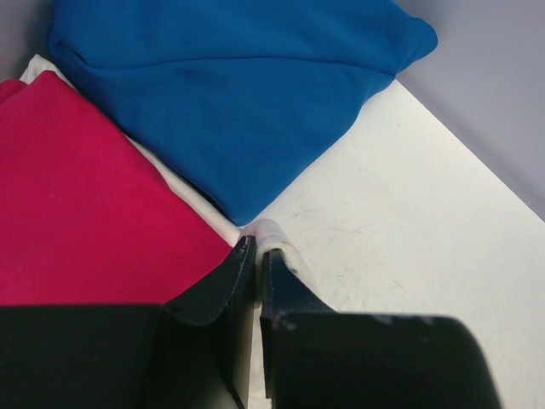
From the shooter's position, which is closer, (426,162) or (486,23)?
(486,23)

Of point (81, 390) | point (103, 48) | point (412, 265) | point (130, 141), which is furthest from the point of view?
point (412, 265)

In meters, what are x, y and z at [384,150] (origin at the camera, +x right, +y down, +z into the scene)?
(0.148, -0.075, 0.435)

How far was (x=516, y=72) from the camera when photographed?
37.5 cm

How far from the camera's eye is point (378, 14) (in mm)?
337

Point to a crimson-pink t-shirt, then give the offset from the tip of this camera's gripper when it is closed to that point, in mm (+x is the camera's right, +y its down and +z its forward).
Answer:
(77,196), offset (-149, -27, 114)

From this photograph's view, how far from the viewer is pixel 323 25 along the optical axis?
31.9cm

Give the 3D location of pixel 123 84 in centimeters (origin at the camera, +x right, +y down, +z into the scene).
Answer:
(-12.1, -10.1, 27.2)

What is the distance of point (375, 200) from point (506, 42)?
0.714 feet

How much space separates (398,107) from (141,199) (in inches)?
13.99

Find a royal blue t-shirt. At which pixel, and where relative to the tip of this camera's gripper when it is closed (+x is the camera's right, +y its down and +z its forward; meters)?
(230, 85), offset (-0.031, -0.125, 0.145)

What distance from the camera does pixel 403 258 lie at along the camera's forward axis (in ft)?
1.383

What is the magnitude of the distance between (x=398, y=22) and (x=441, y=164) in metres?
0.208

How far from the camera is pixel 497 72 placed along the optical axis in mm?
386

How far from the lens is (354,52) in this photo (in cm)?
33.0

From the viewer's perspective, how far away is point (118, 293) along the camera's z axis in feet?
0.874

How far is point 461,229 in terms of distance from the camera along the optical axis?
0.458m

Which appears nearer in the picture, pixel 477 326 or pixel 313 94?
pixel 313 94

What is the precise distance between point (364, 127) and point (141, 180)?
0.285m
